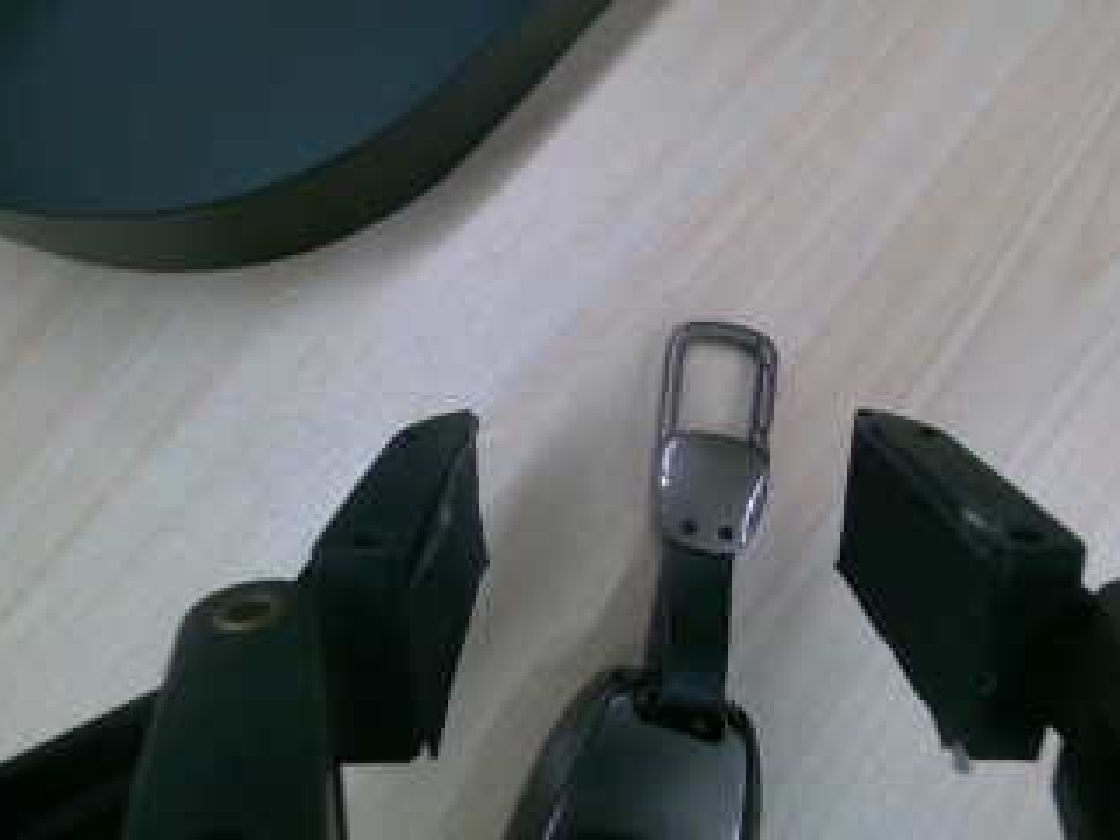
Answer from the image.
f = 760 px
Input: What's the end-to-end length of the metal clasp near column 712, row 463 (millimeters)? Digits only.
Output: 43
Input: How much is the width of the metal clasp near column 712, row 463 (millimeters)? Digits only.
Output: 20
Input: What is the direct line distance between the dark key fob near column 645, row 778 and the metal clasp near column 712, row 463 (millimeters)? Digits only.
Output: 54
